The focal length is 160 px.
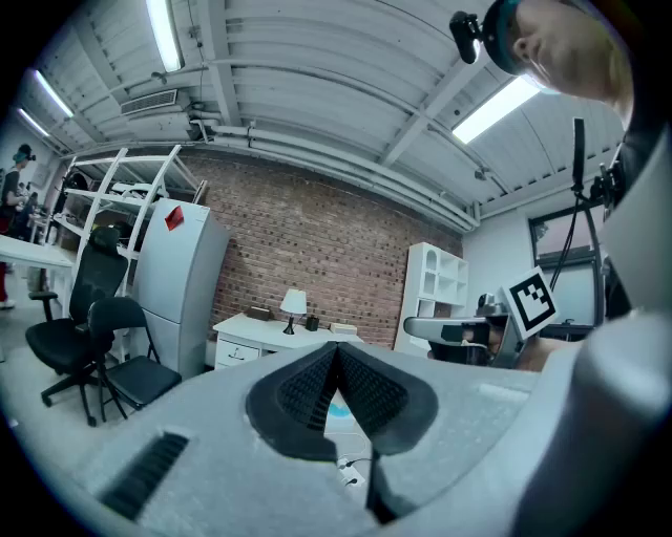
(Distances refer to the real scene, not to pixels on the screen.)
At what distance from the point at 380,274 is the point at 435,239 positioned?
47.33 inches

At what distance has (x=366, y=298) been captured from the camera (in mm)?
1823

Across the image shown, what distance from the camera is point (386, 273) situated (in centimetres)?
193.7

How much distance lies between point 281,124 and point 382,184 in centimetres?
144.7

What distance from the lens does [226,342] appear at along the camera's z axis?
90.5cm

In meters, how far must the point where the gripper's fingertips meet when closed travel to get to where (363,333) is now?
1.84

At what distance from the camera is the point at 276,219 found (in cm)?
164.8

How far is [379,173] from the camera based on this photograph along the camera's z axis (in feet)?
5.72

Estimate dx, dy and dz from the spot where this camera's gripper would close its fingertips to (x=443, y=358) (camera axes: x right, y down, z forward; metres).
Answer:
(0.133, 0.068, 0.056)

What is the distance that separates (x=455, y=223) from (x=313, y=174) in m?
2.33

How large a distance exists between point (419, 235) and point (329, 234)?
4.490 feet

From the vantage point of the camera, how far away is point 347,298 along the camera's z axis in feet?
5.77

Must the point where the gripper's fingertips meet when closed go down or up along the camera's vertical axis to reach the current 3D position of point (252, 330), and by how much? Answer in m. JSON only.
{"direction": "down", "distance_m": 0.442}

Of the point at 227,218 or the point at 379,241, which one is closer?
the point at 227,218

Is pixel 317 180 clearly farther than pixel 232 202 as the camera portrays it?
Yes

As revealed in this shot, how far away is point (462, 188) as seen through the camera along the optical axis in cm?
192.4

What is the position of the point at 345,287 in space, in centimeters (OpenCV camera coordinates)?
(12.0, 26.1, 177.0)

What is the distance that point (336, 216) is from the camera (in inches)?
72.44

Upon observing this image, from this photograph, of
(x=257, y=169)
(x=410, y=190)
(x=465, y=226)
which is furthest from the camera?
(x=465, y=226)

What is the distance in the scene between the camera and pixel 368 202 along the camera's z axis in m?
1.99

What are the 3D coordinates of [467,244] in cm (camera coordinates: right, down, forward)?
(239.6, -36.0, 238.4)

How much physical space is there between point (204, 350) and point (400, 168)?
3196 mm

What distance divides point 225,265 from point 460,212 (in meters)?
3.08

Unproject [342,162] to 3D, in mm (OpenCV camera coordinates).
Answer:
(87, -1188, 1649)

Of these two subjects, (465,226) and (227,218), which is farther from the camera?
(465,226)

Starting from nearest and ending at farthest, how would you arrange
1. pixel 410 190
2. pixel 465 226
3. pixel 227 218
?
pixel 227 218 → pixel 410 190 → pixel 465 226

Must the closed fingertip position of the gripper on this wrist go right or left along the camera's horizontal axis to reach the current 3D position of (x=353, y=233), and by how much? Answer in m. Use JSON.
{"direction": "right", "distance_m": 0.208}
